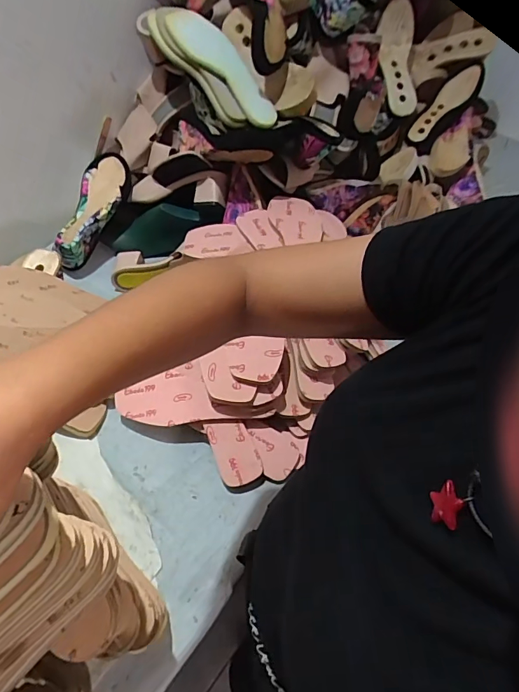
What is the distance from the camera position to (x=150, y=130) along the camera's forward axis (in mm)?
860

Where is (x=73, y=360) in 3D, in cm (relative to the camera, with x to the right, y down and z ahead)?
(-9.2, 0.7, 21.9)

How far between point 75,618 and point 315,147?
732 mm

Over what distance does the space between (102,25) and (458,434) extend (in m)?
0.796

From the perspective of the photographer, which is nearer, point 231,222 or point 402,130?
point 231,222

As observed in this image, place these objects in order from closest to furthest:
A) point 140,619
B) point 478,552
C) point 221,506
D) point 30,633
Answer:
1. point 478,552
2. point 30,633
3. point 140,619
4. point 221,506

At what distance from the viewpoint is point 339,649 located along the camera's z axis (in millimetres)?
226

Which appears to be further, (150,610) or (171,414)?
(171,414)

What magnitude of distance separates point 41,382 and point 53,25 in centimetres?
74.0

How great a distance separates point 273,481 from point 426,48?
1.073 m

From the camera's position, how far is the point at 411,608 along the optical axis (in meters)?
0.201

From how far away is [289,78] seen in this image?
75.4cm

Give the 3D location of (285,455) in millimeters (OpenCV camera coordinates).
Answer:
(36, 153, 621)

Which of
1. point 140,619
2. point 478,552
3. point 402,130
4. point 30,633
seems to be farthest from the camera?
point 402,130

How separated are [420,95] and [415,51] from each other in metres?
0.125

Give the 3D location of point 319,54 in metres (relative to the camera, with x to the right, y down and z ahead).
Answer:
(0.116, -0.565, 0.860)

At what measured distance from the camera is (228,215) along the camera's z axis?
79.4 cm

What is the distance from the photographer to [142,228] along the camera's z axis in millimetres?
851

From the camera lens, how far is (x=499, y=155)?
3.925 ft

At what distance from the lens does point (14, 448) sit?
191 mm

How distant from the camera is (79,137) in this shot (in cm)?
84.6

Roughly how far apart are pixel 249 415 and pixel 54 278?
39.5cm

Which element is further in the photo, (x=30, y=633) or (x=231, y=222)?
(x=231, y=222)
